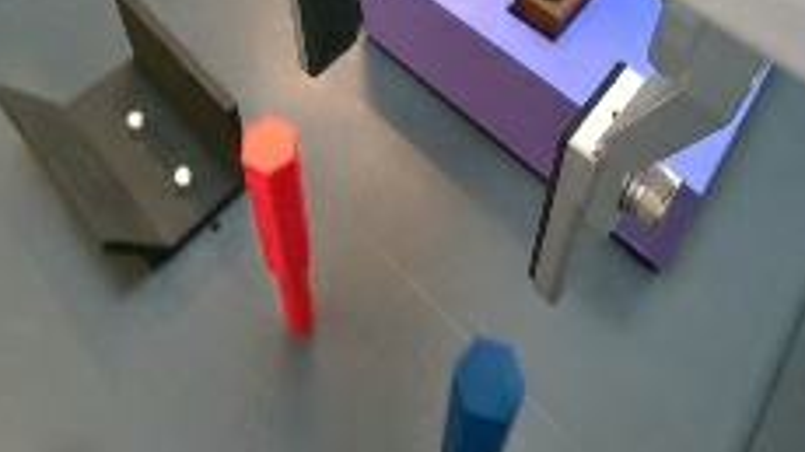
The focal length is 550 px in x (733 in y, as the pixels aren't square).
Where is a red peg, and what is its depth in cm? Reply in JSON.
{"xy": [271, 159], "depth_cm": 20.5}
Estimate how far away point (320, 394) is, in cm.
27.2
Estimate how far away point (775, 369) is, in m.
0.28
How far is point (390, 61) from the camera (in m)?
0.38
